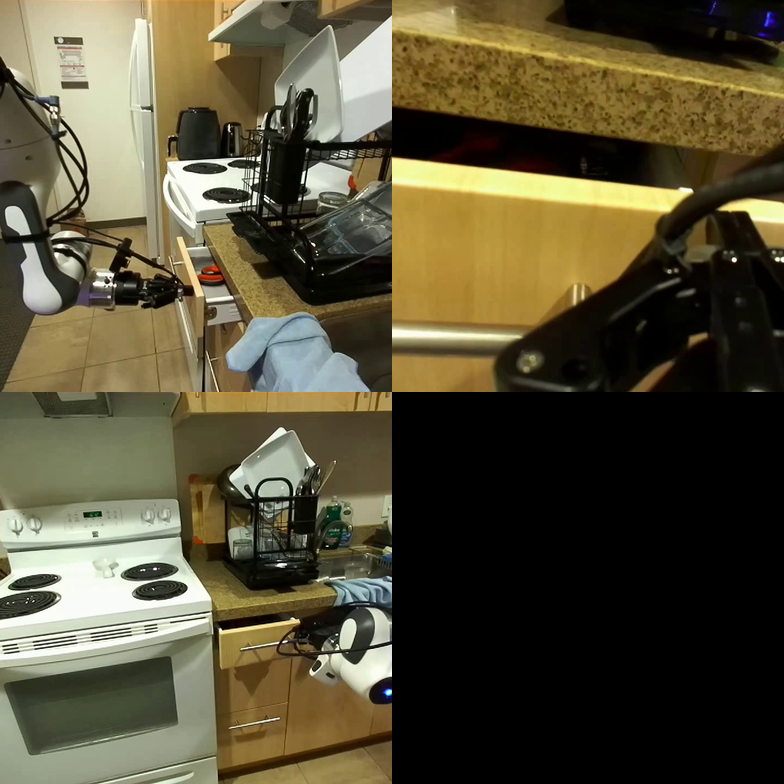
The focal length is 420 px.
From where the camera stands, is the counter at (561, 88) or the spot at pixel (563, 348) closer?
the spot at pixel (563, 348)
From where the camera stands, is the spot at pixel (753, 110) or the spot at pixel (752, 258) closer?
the spot at pixel (752, 258)
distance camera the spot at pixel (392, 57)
~22.3 cm
